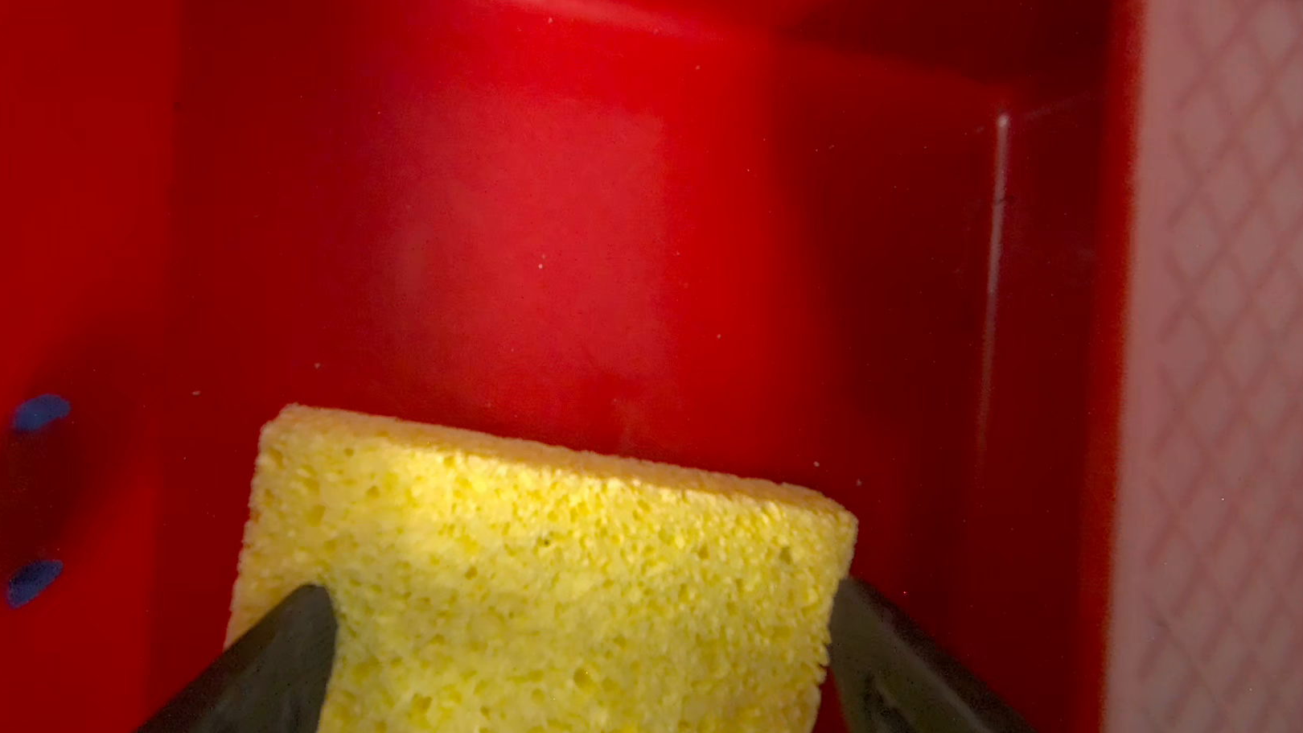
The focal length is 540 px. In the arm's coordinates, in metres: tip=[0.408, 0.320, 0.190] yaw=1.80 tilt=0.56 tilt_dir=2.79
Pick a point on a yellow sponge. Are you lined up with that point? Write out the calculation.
Yellow sponge: pixel (587, 608)
Going straight down, the gripper lands at: (589, 606)
Offset right in the image ≈ 0.000 m
Offset up in the image ≈ -0.001 m
Image right, in the arm's axes = (cos(yaw), sin(yaw)) = (cos(1.80), sin(1.80)) = (-0.227, 0.974)
Image up, in the arm's axes = (-sin(yaw), cos(yaw)) = (-0.974, -0.227)
Move = offset right × image right + offset up × image up = 0.000 × (-0.227, 0.974) + (-0.001) × (-0.974, -0.227) = (0.001, 0.000) m
Target = tip + move = (0.408, 0.320) + (0.001, 0.000) = (0.409, 0.320) m
Distance to move = √(0.001² + 0.000²) = 0.001 m
Lined up (within 0.02 m)? 0.001 < 0.02, so yes
